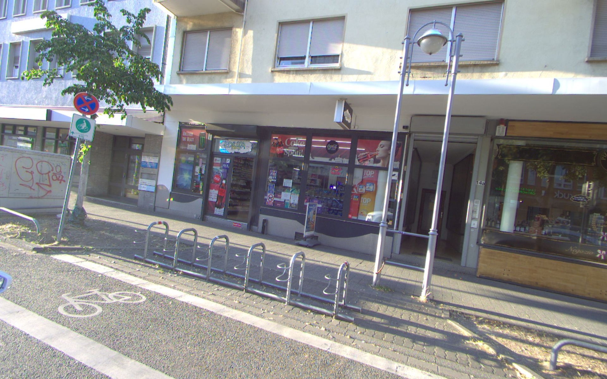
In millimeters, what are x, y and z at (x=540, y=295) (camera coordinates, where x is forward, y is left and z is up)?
(6553, -4958, -1971)

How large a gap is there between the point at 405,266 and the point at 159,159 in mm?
9290

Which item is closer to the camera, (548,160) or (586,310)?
(586,310)

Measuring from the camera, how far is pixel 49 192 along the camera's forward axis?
854 cm

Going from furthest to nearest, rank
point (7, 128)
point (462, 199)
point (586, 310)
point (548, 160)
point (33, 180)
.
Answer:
point (7, 128), point (462, 199), point (33, 180), point (548, 160), point (586, 310)

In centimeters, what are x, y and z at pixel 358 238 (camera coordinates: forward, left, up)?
(862, -147, -107)

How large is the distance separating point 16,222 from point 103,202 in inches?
239

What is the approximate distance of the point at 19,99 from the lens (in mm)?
15284

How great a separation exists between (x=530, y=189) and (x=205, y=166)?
1539 cm

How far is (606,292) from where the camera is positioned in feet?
21.3

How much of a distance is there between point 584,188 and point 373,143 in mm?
12464

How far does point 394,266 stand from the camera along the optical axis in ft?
24.8

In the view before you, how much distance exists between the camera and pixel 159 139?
1157 cm

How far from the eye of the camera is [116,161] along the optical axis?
14208mm

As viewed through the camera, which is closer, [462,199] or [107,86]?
[107,86]

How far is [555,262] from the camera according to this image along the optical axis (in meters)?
6.84

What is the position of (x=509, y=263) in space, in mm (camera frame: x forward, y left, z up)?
(7172, -4695, -1446)

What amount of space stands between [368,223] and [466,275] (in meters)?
2.65

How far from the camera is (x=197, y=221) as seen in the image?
10.6m

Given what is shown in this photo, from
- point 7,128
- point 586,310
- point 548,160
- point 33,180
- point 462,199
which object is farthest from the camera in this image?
point 7,128

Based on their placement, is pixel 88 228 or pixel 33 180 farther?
pixel 33 180

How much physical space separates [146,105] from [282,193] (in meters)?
5.57

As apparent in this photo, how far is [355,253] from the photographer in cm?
845
